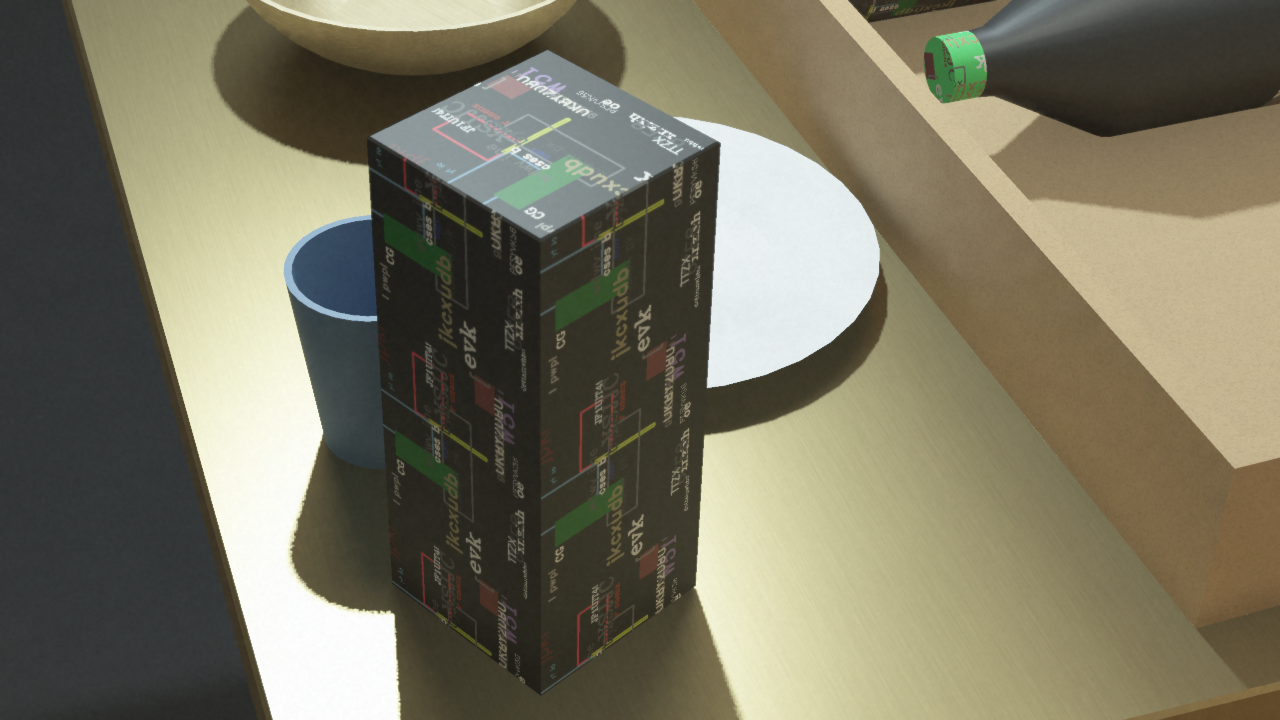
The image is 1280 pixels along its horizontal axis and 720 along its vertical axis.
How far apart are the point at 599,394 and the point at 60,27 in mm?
2267

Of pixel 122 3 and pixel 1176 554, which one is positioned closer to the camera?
pixel 1176 554

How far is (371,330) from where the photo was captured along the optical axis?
812mm

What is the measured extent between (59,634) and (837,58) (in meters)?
1.223

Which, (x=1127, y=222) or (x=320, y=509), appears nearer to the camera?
(x=320, y=509)

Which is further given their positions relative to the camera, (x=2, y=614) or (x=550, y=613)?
(x=2, y=614)

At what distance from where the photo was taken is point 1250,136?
1.062 meters

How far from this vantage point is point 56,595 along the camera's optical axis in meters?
2.038

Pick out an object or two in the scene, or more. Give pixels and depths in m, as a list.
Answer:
- box [543,359]: 0.684 m

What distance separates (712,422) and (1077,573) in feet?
0.508

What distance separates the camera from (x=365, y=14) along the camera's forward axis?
112.8 cm

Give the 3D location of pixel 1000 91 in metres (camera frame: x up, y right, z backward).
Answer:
(0.120, 0.161, -1.018)

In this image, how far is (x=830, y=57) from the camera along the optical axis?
100.8 centimetres

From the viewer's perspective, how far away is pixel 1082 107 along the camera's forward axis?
1.019 metres

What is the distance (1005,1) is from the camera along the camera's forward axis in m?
1.157

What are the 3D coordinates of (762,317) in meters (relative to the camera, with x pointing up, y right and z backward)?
(0.017, 0.050, -0.934)

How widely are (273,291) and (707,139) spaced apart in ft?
1.010

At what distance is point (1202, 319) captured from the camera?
3.110ft
